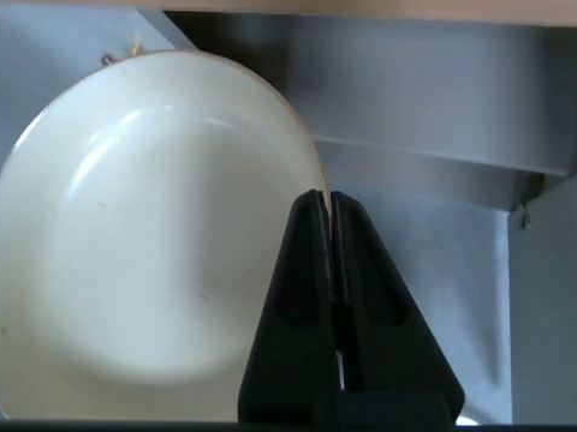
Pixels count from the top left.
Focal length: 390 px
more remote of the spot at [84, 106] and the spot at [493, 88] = The spot at [493, 88]
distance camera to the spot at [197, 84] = 16.3 cm
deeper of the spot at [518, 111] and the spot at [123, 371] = The spot at [518, 111]
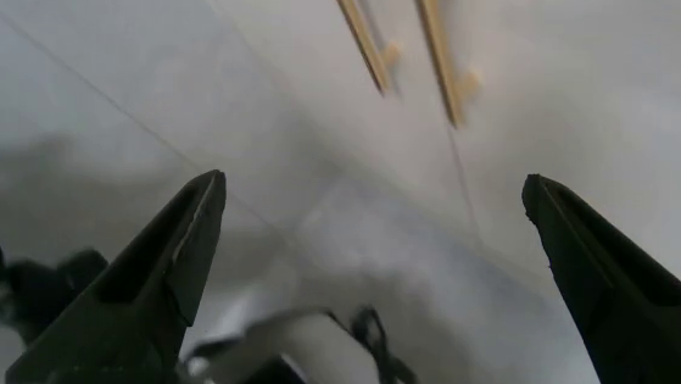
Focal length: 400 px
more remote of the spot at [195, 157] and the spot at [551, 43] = The spot at [195, 157]
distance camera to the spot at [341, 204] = 101.1 cm
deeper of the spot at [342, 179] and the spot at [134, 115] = The spot at [342, 179]
